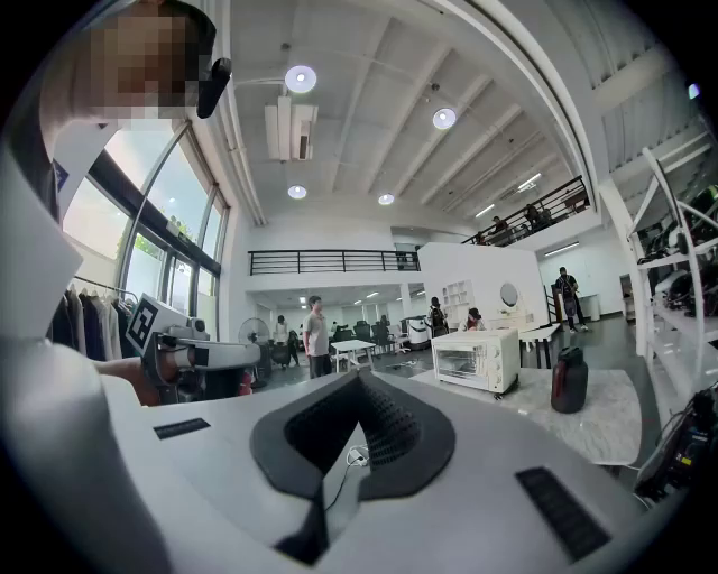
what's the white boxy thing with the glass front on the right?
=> it's a toaster oven.
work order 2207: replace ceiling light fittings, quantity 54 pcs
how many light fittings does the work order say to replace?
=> the work order says 54 pcs.
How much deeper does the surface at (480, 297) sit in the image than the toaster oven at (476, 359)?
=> 3.20 m
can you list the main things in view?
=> there's a toaster oven, a dark bottle, some tables, clothes on a rack, a fan, a round mirror, shelves, big windows and several people.
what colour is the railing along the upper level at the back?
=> the railing is black.
